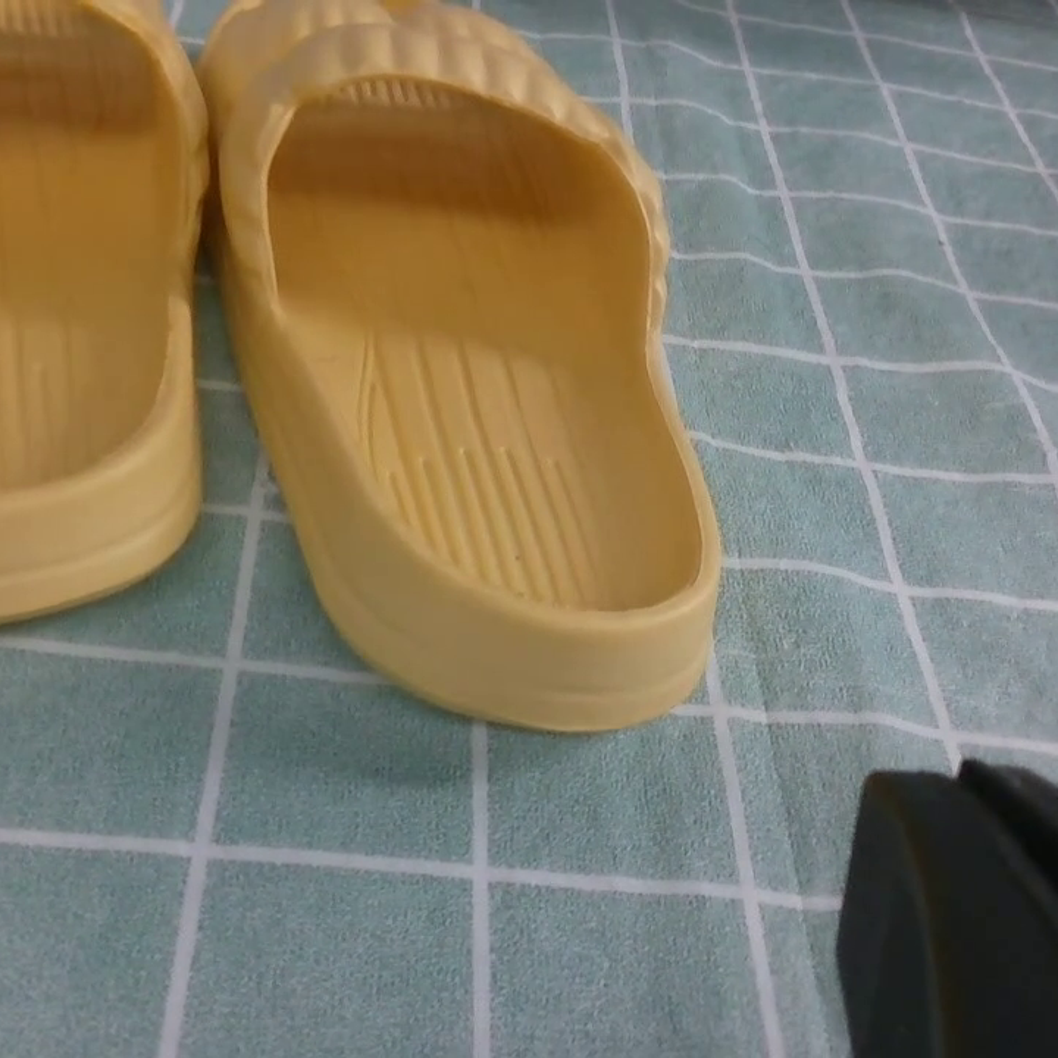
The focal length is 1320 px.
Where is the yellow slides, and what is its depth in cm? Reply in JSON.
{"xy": [462, 441], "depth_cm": 27.8}
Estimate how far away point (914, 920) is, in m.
0.097
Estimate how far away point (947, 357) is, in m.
0.347
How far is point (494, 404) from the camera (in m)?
0.288
